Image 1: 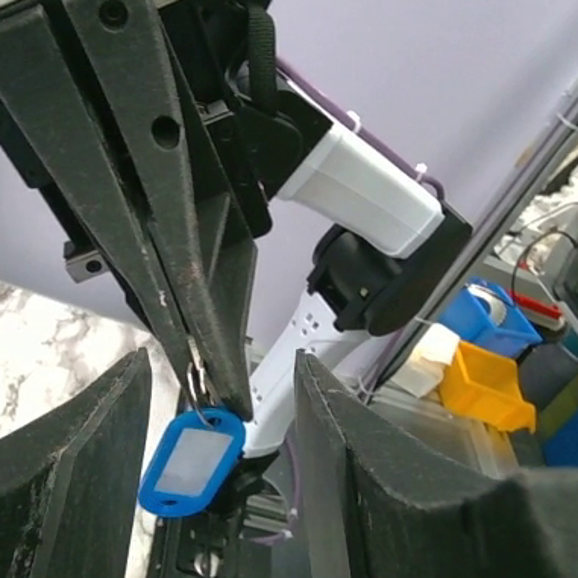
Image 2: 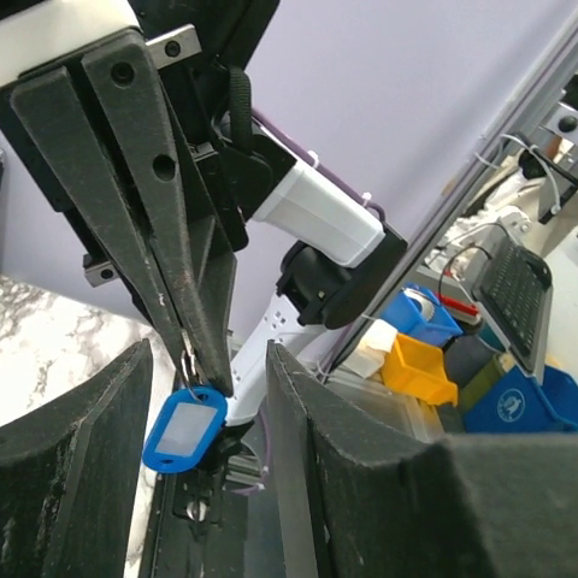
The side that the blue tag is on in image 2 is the left.
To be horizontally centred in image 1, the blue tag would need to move right.
